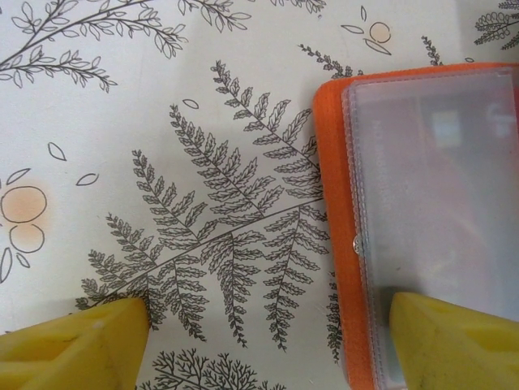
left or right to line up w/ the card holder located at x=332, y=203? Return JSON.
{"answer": "right"}

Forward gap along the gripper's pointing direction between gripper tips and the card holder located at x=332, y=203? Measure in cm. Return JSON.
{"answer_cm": 1.7}

